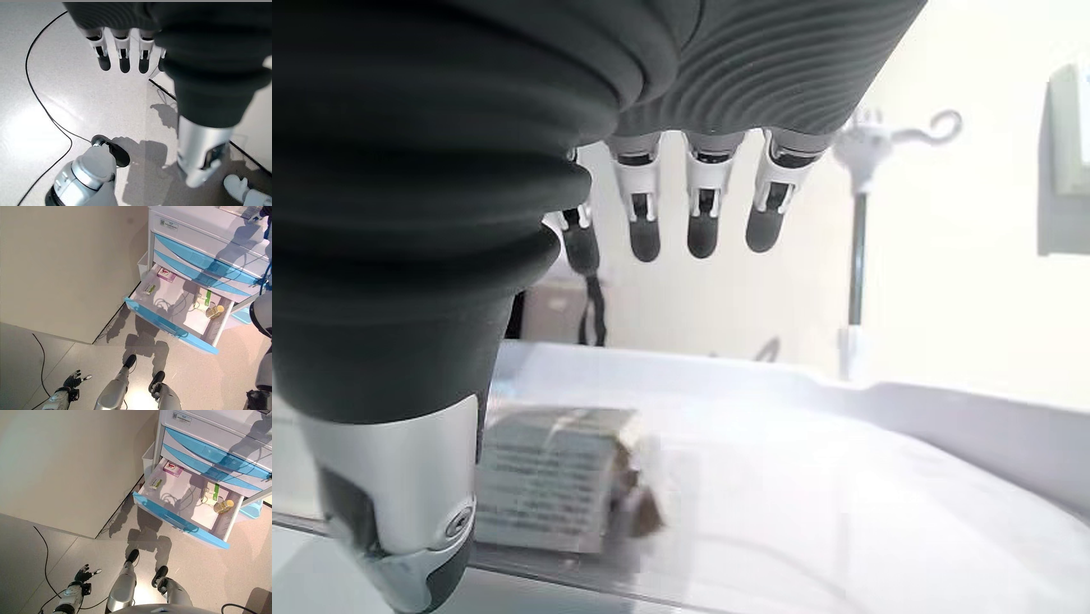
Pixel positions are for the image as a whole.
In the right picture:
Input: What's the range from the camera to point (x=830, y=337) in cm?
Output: 59.7
